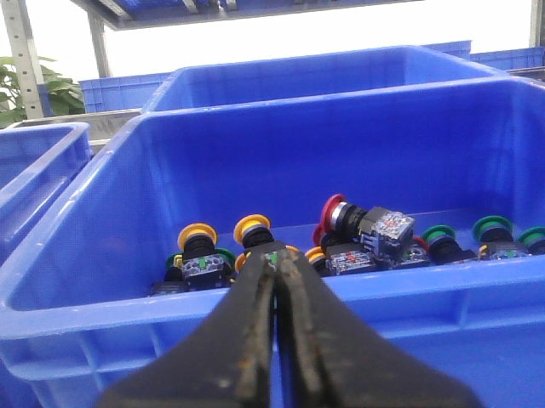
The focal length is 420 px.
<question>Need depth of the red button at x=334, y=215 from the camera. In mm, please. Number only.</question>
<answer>384</answer>
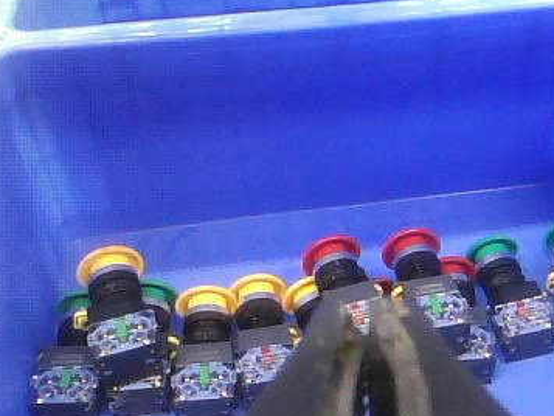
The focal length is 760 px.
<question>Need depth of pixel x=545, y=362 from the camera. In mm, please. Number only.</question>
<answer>461</answer>
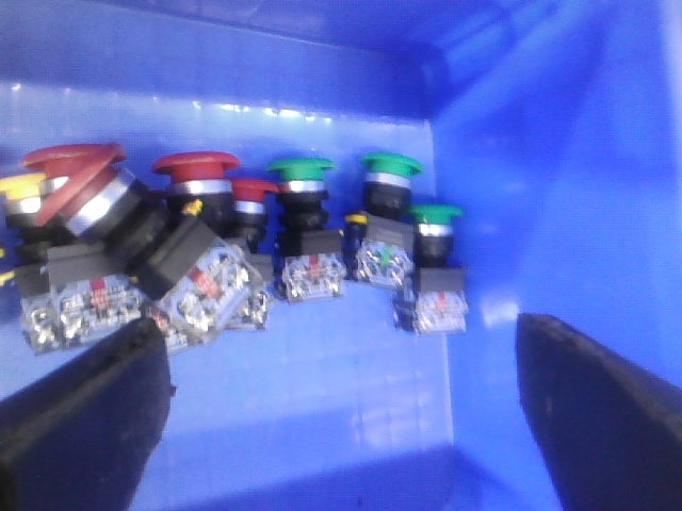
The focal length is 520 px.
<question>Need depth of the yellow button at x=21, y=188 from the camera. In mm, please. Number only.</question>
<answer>219</answer>
